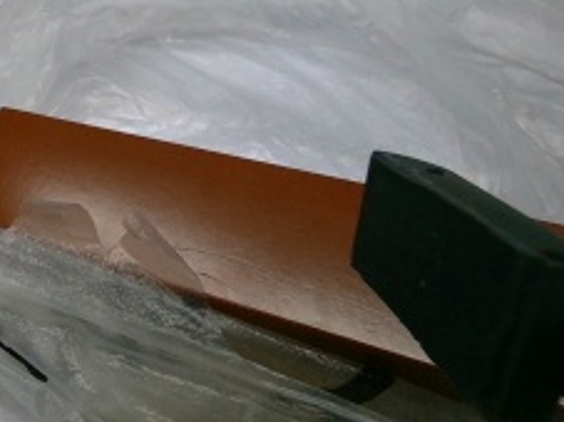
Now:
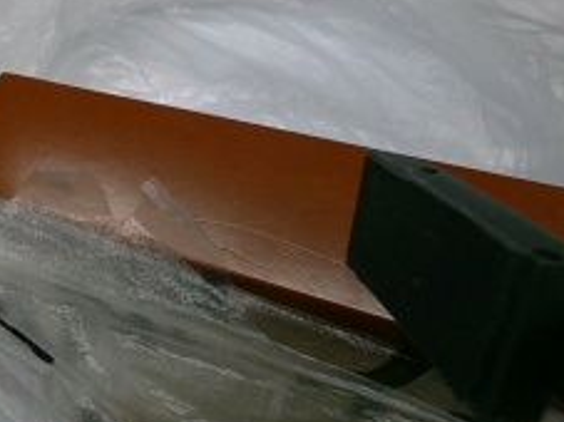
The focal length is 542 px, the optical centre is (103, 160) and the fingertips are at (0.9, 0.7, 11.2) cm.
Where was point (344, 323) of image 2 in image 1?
[313, 344]
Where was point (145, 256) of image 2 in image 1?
[130, 282]
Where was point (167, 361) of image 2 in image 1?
[150, 379]
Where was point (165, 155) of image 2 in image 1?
[151, 186]
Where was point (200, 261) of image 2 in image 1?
[180, 286]
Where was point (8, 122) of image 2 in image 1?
[6, 155]
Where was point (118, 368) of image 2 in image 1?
[105, 386]
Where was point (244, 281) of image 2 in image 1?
[221, 304]
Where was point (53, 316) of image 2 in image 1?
[46, 338]
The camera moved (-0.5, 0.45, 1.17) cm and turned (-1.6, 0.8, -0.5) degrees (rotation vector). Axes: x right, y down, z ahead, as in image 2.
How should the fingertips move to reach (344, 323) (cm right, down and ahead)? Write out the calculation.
In image 1: (313, 344)
Lens distortion: small
Without the rotation = (313, 344) rotated by (1.6, -0.8, 0.5) degrees = (301, 328)
Disparity in x = 301 - 344 = -43 px
Pixels from centre = 301 - 103 = 198 px
Depth = (focal length * move right - pixels from centre * move ahead) / disparity = (542 * (-0.5) - 198 * 1.17) / (-43) = (-271 - 231.66) / (-43) = -502.66 / (-43) = 11.7 cm
Right of the camera = (x - centre x) * depth / focal length = (344 - 103) * 11.7 / 542 = 5.2 cm
Down from the camera = (y - centre y) * depth / focal length = (323 - 160) * 11.7 / 542 = 3.5 cm
From the fingertips = (right, down, depth) - fingertips = (5.2, 3.5, 11.7) - (0.9, 0.7, 11.2) = (4.3, 2.8, 0.5) cm
Between the fingers? no
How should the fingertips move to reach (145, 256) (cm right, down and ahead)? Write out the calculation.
In image 1: (130, 282)
Lens distortion: small
Without the rotation = (130, 282) rotated by (1.6, -0.8, 0.5) degrees = (121, 266)
Disparity in x = 121 - 145 = -24 px
Pixels from centre = 121 - 103 = 18 px
Depth = (focal length * move right - pixels from centre * move ahead) / disparity = (542 * (-0.5) - 18 * 1.17) / (-24) = (-271 - 21.06) / (-24) = -292.06 / (-24) = 12.2 cm
Right of the camera = (x - centre x) * depth / focal length = (145 - 103) * 12.2 / 542 = 0.9 cm
Down from the camera = (y - centre y) * depth / focal length = (256 - 160) * 12.2 / 542 = 2.2 cm
From the fingertips = (right, down, depth) - fingertips = (0.9, 2.2, 12.2) - (0.9, 0.7, 11.2) = (0.0, 1.5, 1.0) cm
Between the fingers? maybe
